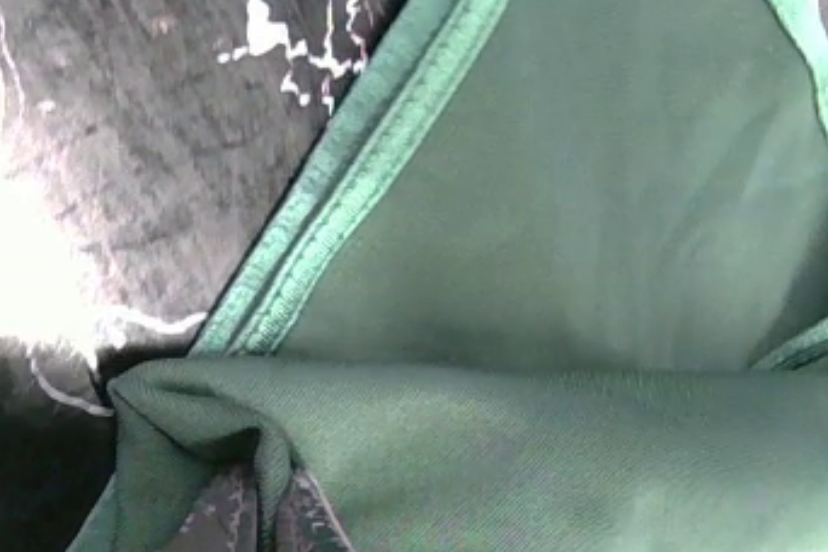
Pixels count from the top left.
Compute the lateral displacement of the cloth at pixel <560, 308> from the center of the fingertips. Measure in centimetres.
Right: 5.6 cm
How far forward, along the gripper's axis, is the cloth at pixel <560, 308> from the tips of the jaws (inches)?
1.9 in
